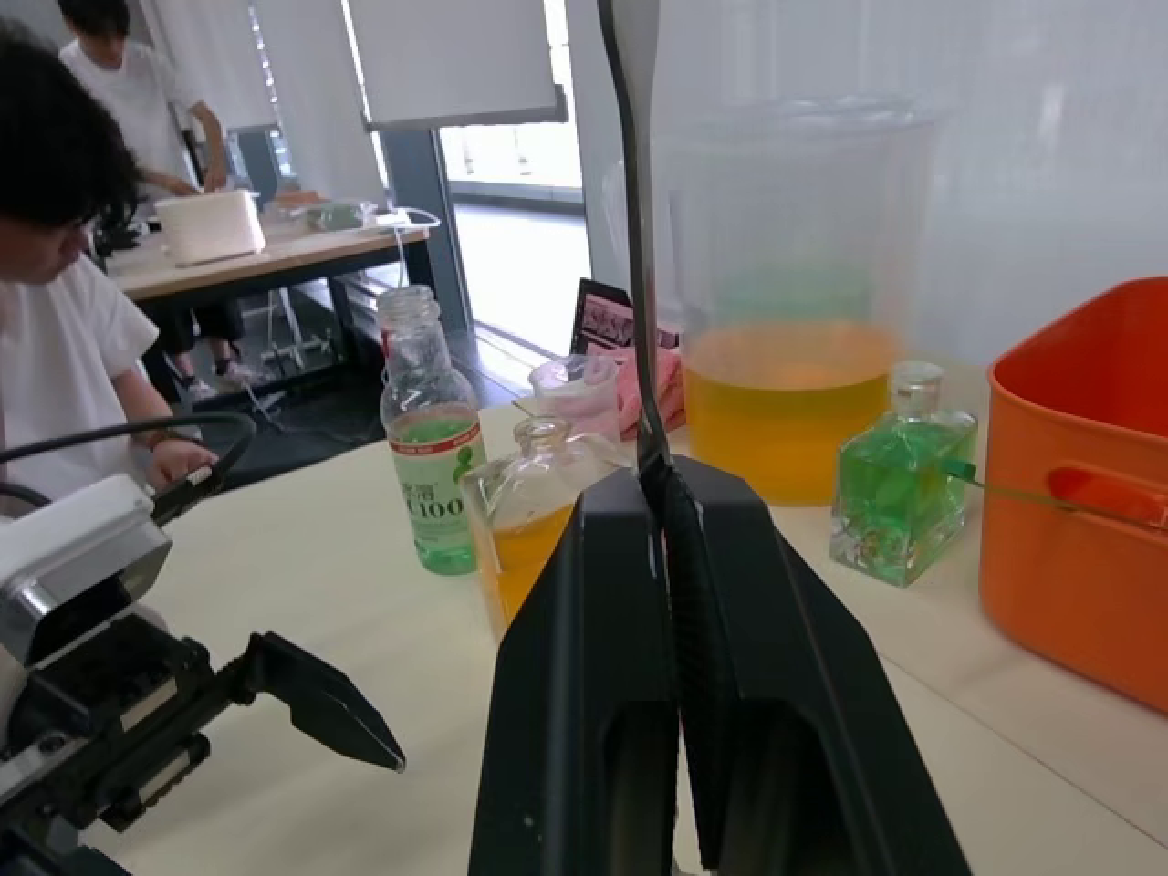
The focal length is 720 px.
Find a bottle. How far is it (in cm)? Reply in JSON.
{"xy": [898, 510], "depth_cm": 43.1}
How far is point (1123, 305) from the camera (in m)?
0.48
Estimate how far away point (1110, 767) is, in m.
0.32
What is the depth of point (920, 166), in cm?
51.3
